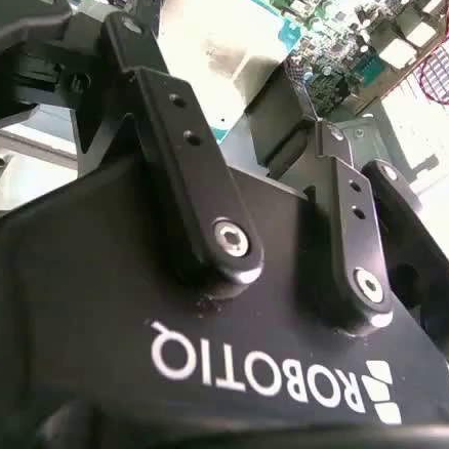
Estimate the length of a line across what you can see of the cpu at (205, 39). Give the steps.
Actual size ≈ 5.0 cm
Edges: (162, 7), (262, 83)
Size in the image = √((262 - 162)² + (83 - 7)²) = 126 px
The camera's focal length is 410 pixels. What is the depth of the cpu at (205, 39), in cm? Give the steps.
Distance from the camera = focal length × actual size / size in the image = 410 × 5.0 / 126 = 16.3 cm
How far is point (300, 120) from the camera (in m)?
0.144
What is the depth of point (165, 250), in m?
0.073
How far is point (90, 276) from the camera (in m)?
0.064
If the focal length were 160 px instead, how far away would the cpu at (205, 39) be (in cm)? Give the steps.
Distance from the camera = focal length × actual size / size in the image = 160 × 5.0 / 126 = 6.3 cm
